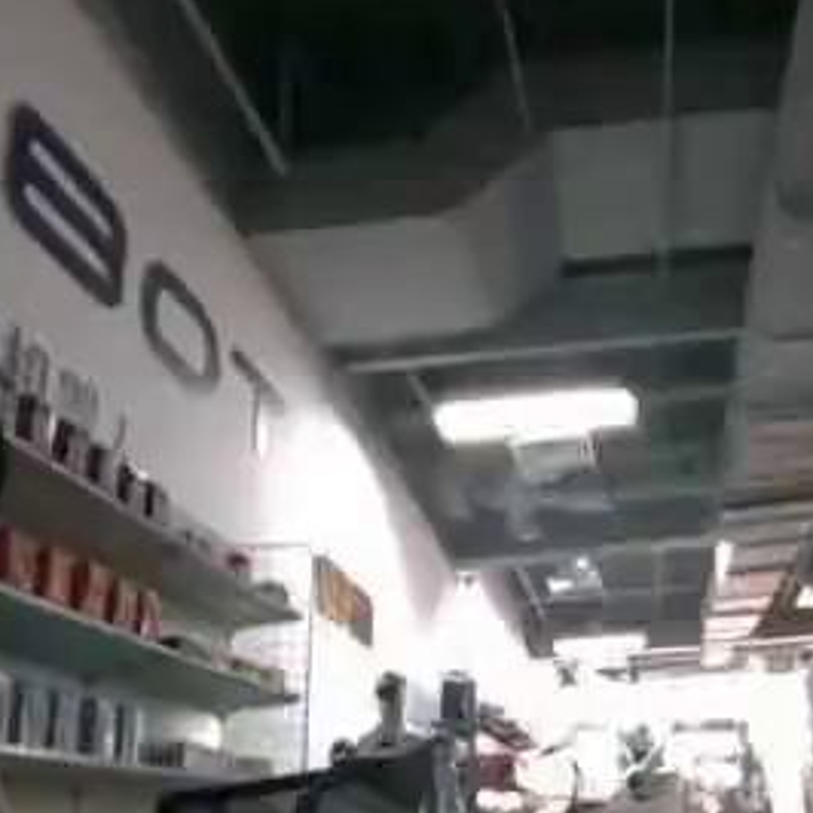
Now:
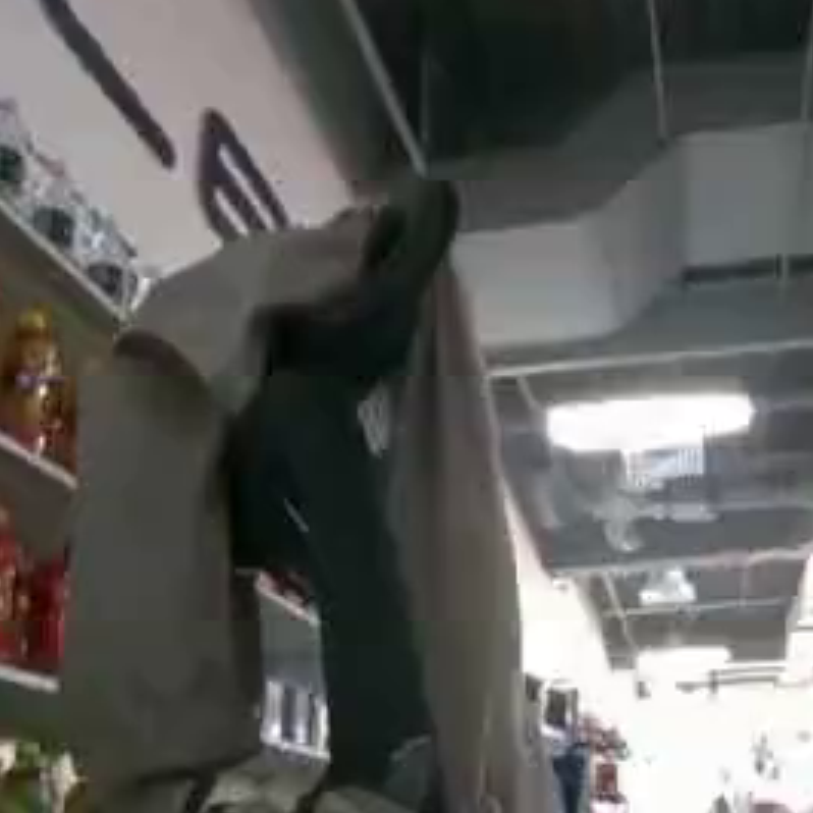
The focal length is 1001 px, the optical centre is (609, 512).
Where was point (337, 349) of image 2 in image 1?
moved
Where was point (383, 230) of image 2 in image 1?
moved
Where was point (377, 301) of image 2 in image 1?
moved
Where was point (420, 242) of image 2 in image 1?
moved
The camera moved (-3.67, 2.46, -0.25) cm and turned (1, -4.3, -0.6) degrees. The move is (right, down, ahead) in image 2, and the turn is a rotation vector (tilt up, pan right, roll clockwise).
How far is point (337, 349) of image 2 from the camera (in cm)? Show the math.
Match in image 1: it moved, so can't triangulate
Depth by eye ~ 48.4 cm
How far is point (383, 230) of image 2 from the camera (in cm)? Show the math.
Match in image 1: it moved, so can't triangulate
Depth by eye ~ 50.2 cm
